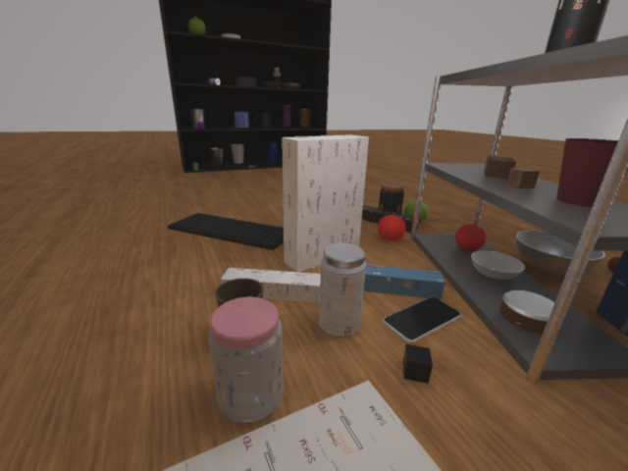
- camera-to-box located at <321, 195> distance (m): 0.66
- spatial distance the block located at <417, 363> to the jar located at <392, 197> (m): 0.66
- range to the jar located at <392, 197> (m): 0.99
